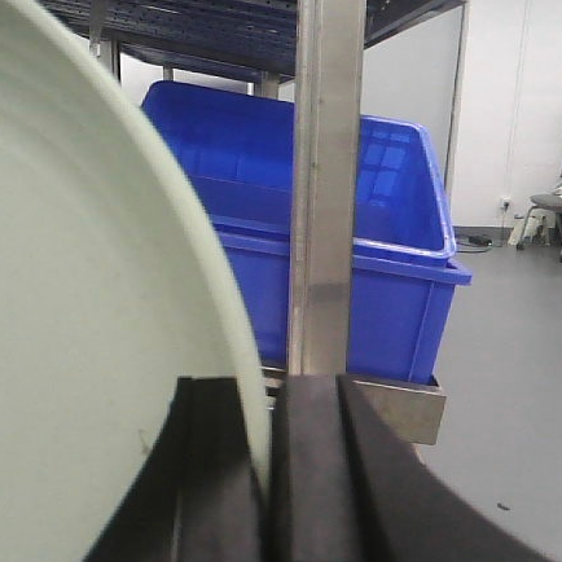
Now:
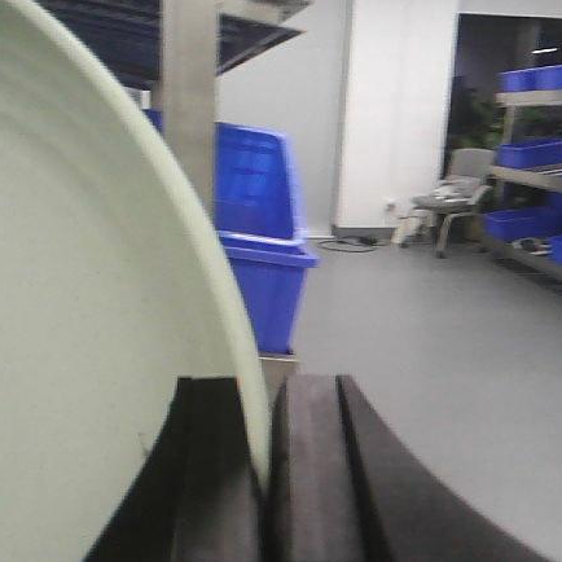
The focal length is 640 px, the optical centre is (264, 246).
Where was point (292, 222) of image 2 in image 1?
[440, 229]
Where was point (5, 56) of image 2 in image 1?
moved
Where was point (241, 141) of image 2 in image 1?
[372, 134]
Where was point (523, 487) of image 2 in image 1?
out of view
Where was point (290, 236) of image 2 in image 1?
[437, 246]
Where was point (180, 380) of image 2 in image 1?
on the gripper
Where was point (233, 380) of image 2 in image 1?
on the gripper
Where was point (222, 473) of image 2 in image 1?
on the gripper
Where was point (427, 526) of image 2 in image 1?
on the gripper
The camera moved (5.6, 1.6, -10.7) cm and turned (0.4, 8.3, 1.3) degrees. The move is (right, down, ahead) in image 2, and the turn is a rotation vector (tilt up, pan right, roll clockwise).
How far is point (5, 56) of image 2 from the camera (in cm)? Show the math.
In image 1: it moved, so can't triangulate
Estimated depth ≈ 13.7 cm
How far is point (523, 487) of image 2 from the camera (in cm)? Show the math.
In image 1: out of view, so can't triangulate
Estimated depth ≈ 181.9 cm
